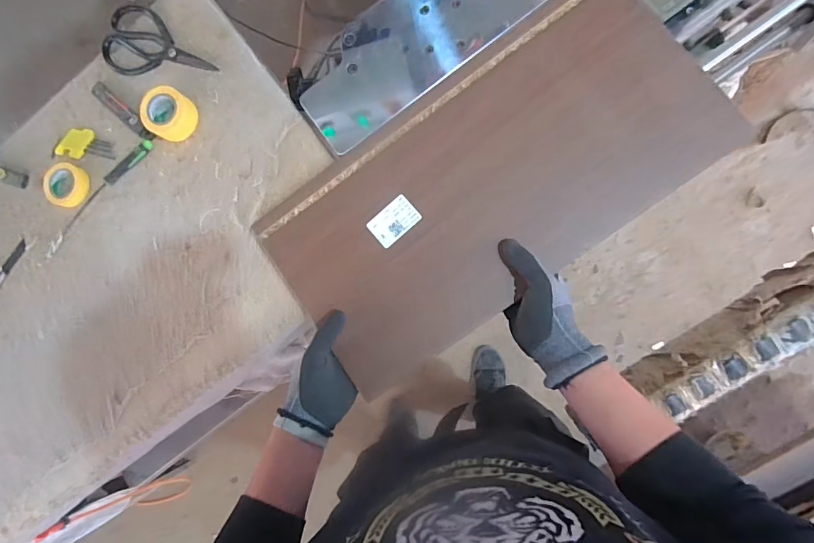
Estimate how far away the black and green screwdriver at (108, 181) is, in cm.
63.5
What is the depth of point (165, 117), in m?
0.593
